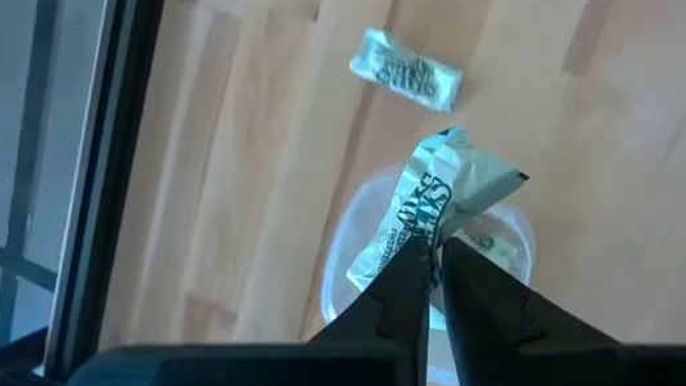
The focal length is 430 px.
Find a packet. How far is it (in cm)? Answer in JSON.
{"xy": [386, 64], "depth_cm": 21.8}
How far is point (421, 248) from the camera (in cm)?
9.7
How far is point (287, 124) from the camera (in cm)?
24.4
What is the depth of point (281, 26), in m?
0.238
